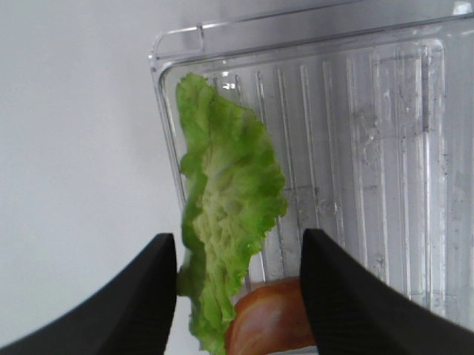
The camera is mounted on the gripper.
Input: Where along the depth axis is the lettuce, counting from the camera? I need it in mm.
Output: ~185 mm
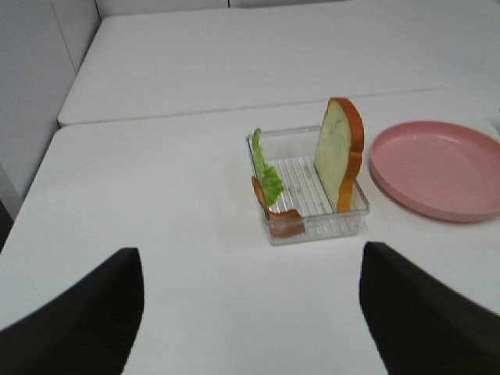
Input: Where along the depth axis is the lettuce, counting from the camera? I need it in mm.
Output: ~562 mm
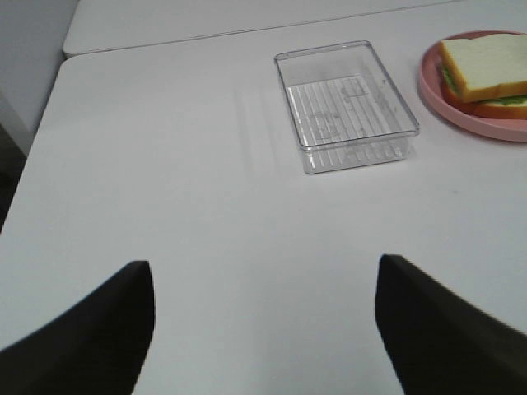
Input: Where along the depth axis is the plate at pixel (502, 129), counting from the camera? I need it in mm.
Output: ~465 mm
